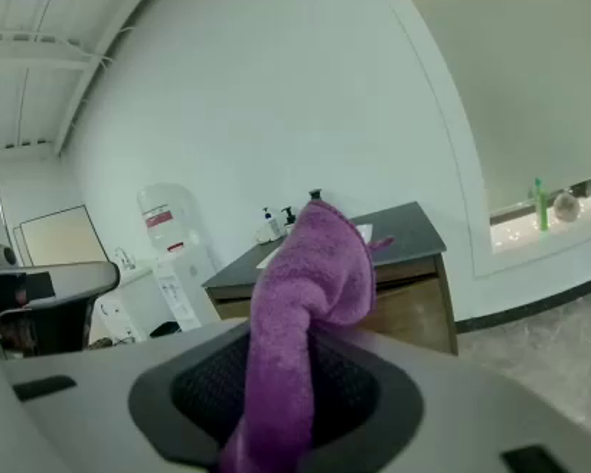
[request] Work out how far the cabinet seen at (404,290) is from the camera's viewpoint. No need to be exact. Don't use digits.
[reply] Five hundred forty-one millimetres
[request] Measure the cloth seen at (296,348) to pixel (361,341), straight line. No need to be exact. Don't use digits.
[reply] Twenty-eight millimetres
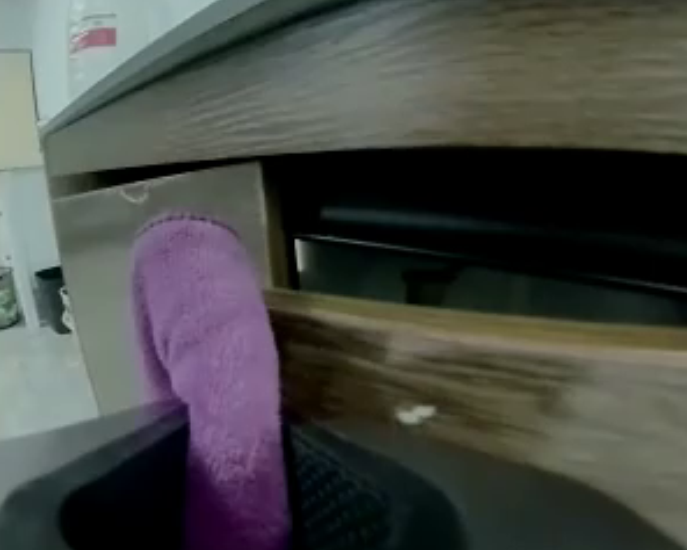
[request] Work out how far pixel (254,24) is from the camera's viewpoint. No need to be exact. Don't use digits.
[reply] One hundred eighteen millimetres
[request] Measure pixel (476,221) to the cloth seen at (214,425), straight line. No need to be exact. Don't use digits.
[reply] One hundred five millimetres
